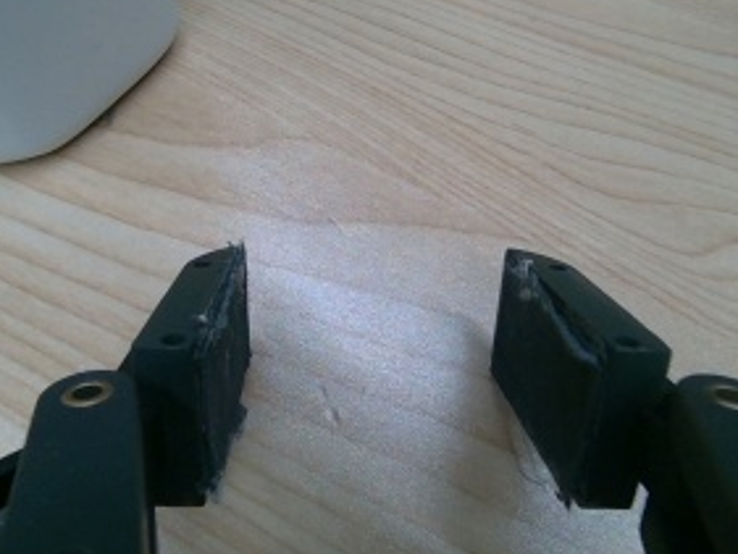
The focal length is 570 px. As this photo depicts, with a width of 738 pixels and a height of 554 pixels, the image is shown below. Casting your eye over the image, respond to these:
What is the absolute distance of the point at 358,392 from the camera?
4.17 inches

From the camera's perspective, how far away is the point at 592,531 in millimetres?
97

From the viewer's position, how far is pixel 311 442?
0.331 feet

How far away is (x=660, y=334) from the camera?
4.59 inches

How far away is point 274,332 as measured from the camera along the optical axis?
0.363ft

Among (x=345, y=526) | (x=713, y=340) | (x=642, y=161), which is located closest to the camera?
(x=345, y=526)

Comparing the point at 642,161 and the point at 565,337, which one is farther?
the point at 642,161

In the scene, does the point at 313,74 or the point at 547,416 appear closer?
the point at 547,416

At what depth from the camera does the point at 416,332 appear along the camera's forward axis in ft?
0.370

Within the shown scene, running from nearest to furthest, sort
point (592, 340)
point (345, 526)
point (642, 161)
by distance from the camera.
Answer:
1. point (592, 340)
2. point (345, 526)
3. point (642, 161)

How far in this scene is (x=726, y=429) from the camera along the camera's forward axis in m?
0.063

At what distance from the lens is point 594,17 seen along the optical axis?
16.5 centimetres

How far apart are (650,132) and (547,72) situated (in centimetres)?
3.0

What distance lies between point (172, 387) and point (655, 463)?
2.30 inches

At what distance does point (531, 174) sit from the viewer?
13.5 centimetres

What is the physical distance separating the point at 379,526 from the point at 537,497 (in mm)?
27

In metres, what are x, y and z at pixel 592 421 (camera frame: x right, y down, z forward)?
(0.027, 0.018, 0.072)

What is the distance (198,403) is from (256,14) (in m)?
0.126

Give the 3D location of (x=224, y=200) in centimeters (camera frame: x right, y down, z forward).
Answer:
(-3.2, -1.7, 12.5)

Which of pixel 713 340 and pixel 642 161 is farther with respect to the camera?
pixel 642 161

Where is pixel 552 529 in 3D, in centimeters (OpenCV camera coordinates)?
(3.0, 4.2, 9.7)

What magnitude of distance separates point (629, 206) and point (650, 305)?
0.025m

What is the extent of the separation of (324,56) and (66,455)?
124 mm
